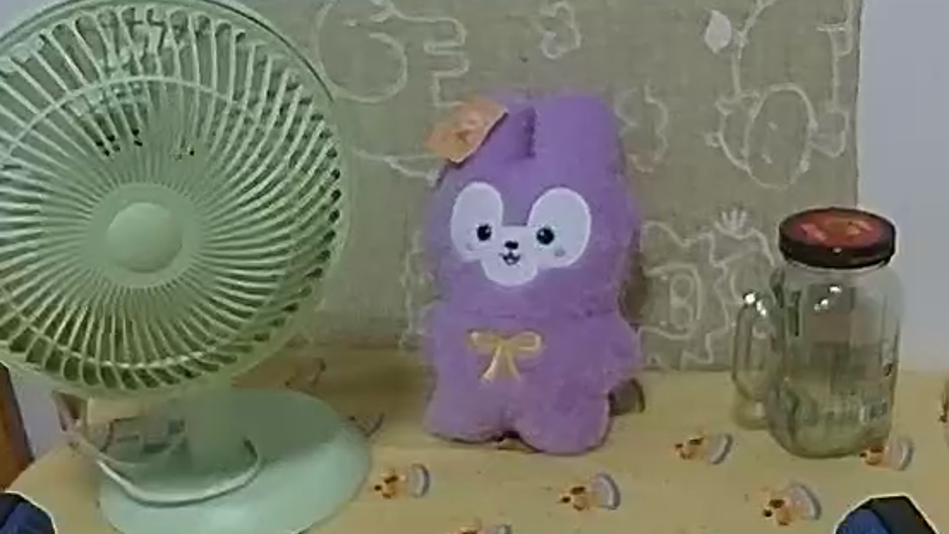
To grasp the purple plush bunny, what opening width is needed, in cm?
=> Looks like 12 centimeters.
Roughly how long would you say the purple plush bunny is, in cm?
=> That's around 22 centimeters.
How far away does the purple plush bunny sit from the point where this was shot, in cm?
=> Roughly 65 centimeters.
